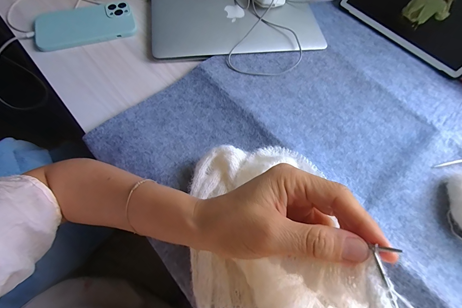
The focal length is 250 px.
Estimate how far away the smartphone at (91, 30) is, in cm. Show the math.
Edges: (33, 37), (134, 18)
True size parallel to the image plane ≈ 18.0 cm
Size in pixels = √((134 − 33)² + (37 − 18)²) = 103 px
Distance = focal length × true size / size in pixels = 250 × 18.0 / 103 = 43.7 cm
